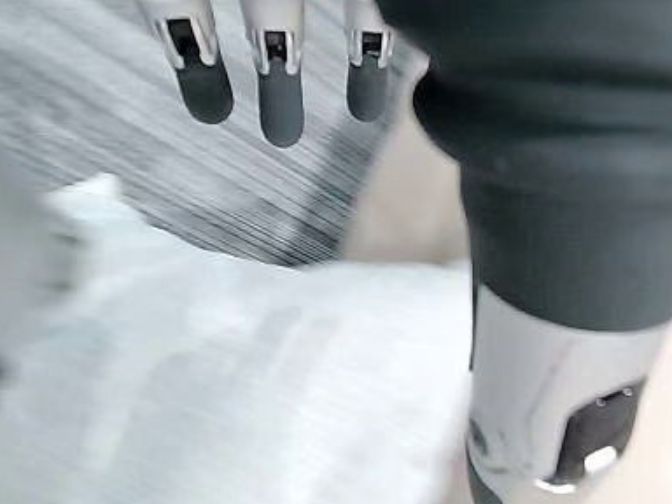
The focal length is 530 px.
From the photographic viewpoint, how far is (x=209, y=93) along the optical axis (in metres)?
0.165

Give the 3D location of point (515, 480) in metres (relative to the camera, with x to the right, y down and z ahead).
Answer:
(0.030, 0.039, 0.089)

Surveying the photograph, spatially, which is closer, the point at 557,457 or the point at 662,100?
the point at 662,100

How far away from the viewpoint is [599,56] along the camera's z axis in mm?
53

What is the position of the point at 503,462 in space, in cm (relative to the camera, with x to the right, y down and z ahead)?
(2.8, 3.5, 8.7)

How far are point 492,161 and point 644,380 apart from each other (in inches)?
1.66

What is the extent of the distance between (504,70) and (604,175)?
0.017 meters

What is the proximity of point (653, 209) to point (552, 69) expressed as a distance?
2.0 centimetres

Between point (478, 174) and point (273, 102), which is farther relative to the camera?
point (273, 102)

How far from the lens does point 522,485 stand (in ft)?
0.292

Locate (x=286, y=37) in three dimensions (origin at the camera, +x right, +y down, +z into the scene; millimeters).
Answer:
(-15, -65, 160)

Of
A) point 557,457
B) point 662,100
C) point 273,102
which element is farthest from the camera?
point 273,102

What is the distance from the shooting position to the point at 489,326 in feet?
0.252

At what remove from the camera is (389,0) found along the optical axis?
6.1 cm

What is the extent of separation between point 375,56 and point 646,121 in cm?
11.9

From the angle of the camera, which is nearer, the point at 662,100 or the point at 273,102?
the point at 662,100

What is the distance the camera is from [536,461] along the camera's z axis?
0.275 ft

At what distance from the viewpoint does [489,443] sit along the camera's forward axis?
8.7cm

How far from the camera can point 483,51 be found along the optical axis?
0.184ft

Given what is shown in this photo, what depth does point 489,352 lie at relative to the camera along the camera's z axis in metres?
0.079

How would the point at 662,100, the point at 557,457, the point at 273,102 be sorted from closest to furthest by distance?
1. the point at 662,100
2. the point at 557,457
3. the point at 273,102

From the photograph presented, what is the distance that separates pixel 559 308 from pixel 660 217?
0.053 feet
